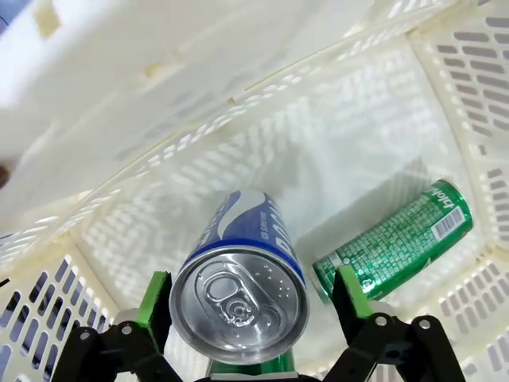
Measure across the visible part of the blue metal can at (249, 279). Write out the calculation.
Real span ≈ 4.6 cm
Edge pixels: (186, 260), (306, 296)
Apparent span = √((306 − 186)² + (296 − 260)²) = 125 px
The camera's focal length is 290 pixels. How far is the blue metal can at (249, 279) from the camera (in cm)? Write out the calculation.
Distance from the camera = focal length × real span / apparent span = 290 × 4.6 / 125 = 10.7 cm
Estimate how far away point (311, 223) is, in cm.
22.7
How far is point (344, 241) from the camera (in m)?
0.230
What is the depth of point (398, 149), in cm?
21.5
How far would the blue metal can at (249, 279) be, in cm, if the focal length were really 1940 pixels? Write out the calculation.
Distance from the camera = focal length × real span / apparent span = 1940 × 4.6 / 125 = 71.4 cm
